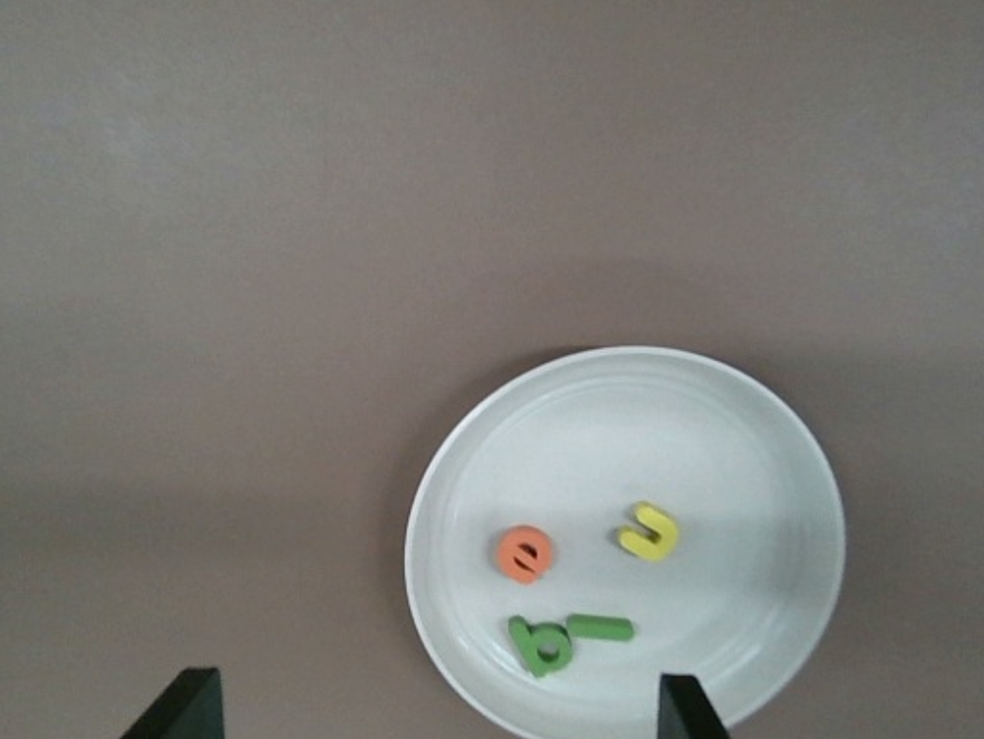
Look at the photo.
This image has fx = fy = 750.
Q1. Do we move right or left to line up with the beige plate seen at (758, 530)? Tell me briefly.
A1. Right, no doubt.

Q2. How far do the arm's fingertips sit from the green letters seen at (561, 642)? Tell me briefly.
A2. 205 mm in a straight line.

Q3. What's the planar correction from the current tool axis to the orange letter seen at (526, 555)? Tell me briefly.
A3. It's 27 mm right and 25 mm down.

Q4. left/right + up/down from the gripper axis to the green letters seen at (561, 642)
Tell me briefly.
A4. It's 44 mm right and 70 mm down.

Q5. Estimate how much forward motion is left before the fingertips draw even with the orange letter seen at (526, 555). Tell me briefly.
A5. About 182 mm.

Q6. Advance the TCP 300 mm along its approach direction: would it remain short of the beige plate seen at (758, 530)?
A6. no

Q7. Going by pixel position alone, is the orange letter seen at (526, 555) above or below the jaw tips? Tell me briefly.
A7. In the 2D image, the orange letter seen at (526, 555) is above the jaw tips.

